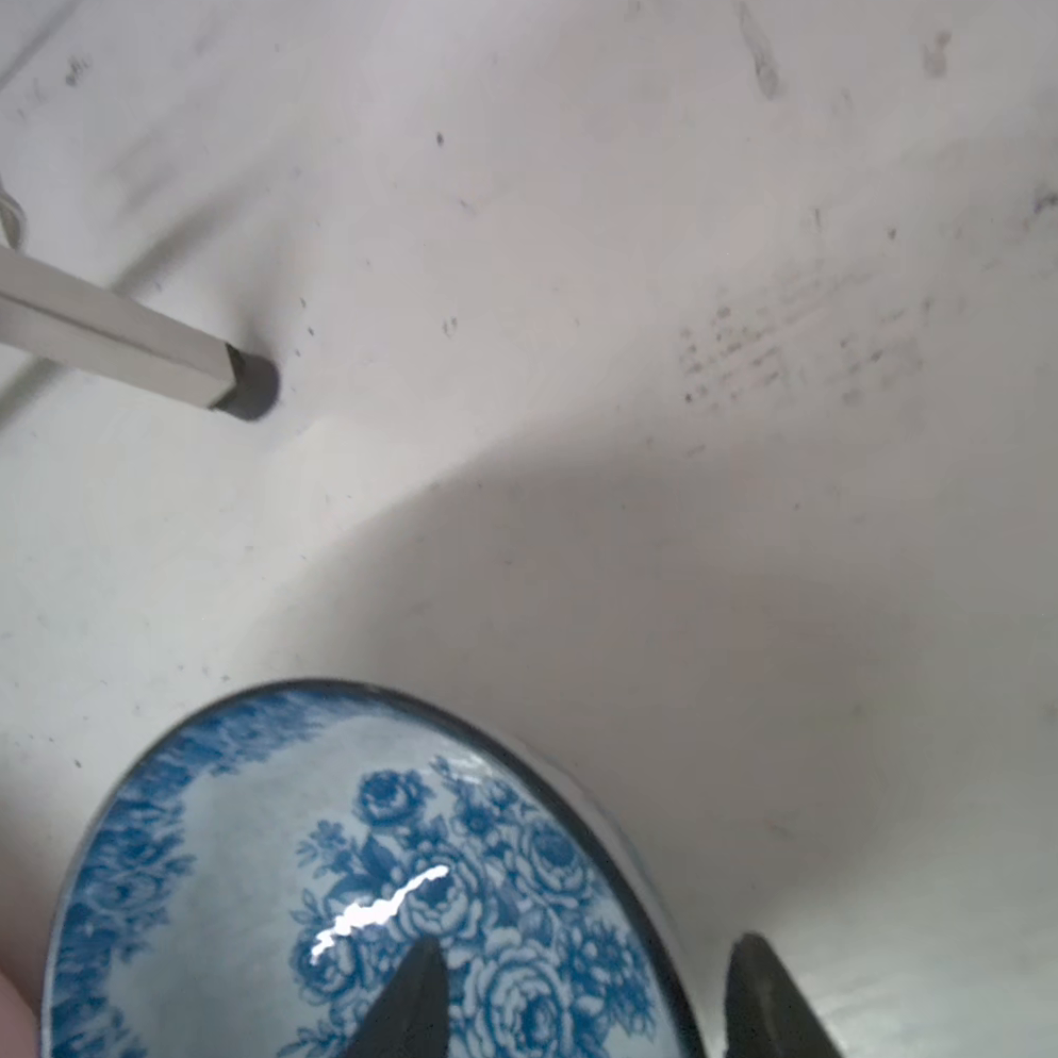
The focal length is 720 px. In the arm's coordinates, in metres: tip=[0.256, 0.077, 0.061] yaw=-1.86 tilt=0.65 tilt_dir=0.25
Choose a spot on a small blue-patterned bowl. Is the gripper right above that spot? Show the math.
Small blue-patterned bowl: at (235, 905)
Going straight down, the gripper lands at: (680, 850)
Error right in the picture ≈ -0.080 m
Error up in the picture ≈ -0.009 m
Picture right, in the arm's axes = (cos(yaw), sin(yaw)) = (cos(-1.86), sin(-1.86)) = (-0.285, -0.958)
Picture up, in the arm's axes = (-sin(yaw), cos(yaw)) = (0.958, -0.285)
Move = error right · picture right + error up · picture up = -0.080 · (-0.285, -0.958) + (-0.009) · (0.958, -0.285) = (0.014, 0.079) m
New position = tip + move = (0.256, 0.077) + (0.014, 0.079) = (0.270, 0.156) m
Length of the move = √(0.014² + 0.079²) = 0.080 m
Lined up (within 0.02 m)? 0.080 ≥ 0.02, so no
